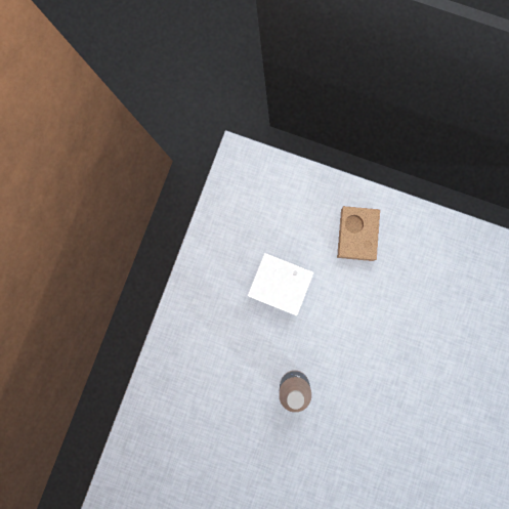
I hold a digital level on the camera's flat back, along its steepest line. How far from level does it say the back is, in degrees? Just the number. 5
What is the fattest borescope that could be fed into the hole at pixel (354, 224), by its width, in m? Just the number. 0.038
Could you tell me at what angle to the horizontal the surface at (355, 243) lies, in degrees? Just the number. 0
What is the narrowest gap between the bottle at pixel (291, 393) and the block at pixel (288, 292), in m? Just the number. 0.112
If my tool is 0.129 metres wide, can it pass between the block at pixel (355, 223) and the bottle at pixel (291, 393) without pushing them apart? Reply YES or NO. YES
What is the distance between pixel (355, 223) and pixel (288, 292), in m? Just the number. 0.201
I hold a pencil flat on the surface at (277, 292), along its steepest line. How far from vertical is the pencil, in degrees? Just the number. 90
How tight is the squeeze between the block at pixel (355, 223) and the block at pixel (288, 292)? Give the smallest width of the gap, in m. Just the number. 0.061
